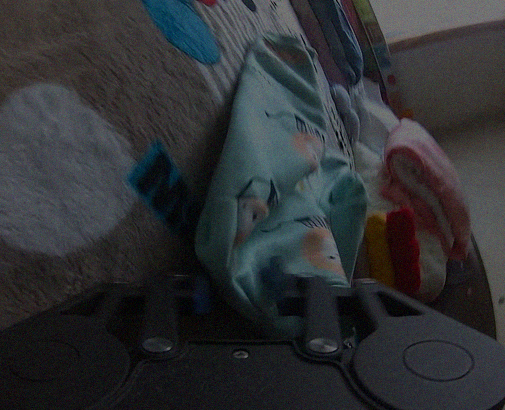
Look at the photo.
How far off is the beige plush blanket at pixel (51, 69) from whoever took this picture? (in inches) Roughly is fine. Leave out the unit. 3
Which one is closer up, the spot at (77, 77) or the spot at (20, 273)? spot at (20, 273)
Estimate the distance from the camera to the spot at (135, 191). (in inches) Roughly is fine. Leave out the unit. 5
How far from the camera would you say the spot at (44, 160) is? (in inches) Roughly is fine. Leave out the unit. 3
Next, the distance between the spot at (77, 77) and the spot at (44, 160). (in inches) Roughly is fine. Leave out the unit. 2
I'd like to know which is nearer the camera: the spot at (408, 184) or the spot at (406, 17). spot at (408, 184)
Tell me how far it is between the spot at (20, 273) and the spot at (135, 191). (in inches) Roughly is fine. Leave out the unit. 3
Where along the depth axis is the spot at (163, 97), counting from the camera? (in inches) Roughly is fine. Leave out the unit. 6
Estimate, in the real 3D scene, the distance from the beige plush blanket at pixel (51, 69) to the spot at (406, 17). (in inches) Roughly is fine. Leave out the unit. 79
